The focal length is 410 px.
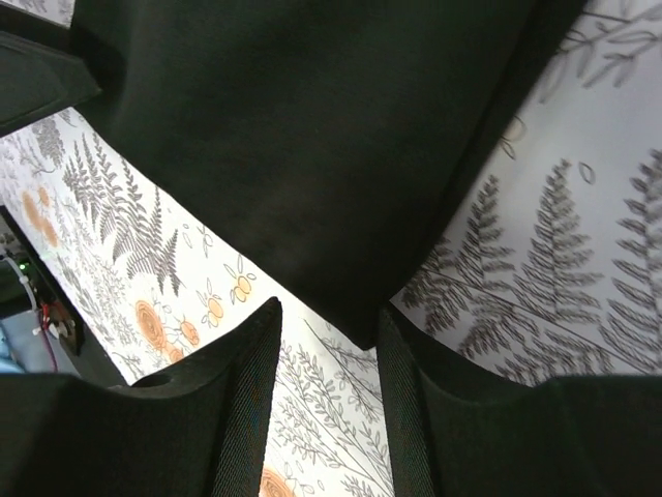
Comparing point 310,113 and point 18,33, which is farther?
point 18,33

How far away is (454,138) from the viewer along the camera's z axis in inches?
4.45

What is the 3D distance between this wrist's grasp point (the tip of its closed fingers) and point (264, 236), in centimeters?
4.6

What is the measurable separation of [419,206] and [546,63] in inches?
1.98

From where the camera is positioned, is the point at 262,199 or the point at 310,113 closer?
the point at 310,113

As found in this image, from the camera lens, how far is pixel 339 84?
128 mm

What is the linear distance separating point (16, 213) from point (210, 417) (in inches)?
19.80

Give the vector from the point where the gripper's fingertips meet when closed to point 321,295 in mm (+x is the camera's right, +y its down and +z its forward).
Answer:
(-3, -2, 17)

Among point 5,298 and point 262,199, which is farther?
point 5,298

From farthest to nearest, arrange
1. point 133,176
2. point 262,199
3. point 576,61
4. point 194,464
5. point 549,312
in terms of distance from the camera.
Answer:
point 133,176 → point 262,199 → point 549,312 → point 576,61 → point 194,464

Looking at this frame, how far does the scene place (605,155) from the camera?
95 millimetres

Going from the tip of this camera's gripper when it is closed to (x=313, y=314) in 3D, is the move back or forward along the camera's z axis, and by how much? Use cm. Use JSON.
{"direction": "forward", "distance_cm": 2.9}

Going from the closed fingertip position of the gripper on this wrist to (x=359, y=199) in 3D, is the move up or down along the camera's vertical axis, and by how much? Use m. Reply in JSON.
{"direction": "up", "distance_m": 0.038}

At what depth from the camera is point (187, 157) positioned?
0.613 ft

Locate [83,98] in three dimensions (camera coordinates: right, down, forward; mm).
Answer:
(-97, -61, 158)

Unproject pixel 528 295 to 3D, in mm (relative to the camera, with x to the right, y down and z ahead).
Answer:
(57, 12, 116)

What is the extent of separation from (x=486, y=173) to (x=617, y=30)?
4.1 centimetres

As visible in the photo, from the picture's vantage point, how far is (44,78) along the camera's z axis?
0.488 ft

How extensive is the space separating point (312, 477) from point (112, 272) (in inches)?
8.42

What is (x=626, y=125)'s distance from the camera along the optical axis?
90 millimetres

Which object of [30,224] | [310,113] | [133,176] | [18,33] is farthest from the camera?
[30,224]

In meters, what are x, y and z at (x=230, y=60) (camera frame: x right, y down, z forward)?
(-0.037, -0.071, 0.149)

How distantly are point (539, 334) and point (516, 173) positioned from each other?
47mm

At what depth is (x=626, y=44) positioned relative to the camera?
86mm

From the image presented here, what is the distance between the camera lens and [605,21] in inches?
3.43

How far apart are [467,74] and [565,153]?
3.2cm

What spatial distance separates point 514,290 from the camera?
4.66 inches
